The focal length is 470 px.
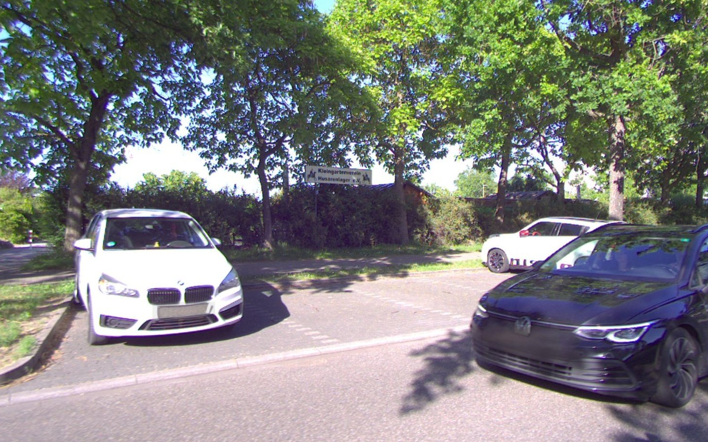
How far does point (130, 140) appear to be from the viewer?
52.1ft

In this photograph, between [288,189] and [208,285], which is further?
[288,189]

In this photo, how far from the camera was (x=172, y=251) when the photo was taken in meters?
5.91

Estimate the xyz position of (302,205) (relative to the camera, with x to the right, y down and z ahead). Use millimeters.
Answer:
(-1835, -537, 16593)

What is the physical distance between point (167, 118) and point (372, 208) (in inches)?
324

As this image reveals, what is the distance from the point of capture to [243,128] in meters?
15.9

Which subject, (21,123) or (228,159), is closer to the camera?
(21,123)

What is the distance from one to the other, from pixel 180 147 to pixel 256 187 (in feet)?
12.2

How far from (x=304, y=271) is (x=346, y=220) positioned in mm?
6165

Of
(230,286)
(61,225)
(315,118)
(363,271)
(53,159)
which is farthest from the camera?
(315,118)

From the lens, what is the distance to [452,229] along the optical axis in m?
20.8

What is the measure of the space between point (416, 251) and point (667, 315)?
12.7 metres

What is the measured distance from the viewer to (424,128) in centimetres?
2357

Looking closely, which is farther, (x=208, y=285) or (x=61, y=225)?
(x=61, y=225)

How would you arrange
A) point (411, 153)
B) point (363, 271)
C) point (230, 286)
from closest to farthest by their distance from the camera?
point (230, 286), point (363, 271), point (411, 153)

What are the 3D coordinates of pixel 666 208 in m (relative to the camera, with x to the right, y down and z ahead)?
(21.02, -0.85, 33.61)

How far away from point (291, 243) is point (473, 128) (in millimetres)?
7203

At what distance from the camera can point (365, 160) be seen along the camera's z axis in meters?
22.1

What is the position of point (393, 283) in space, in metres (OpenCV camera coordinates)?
(0.86, 1.32, 10.66)

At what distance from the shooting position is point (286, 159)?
18.7 m

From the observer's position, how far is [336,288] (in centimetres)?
972

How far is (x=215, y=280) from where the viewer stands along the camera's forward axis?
560 cm

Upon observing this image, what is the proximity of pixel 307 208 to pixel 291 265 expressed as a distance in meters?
4.91
